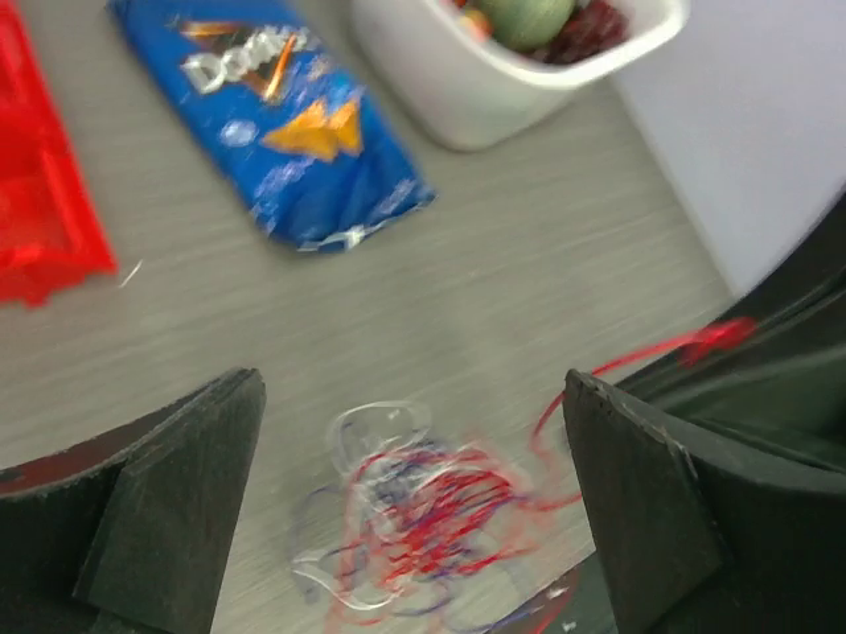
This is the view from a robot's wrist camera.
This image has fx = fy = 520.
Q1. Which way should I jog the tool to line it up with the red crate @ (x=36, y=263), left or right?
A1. left

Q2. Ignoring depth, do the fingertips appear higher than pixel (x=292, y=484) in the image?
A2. yes

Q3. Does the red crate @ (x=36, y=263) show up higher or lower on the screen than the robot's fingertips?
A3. higher

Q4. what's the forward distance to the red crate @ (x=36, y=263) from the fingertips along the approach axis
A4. 15.3 centimetres

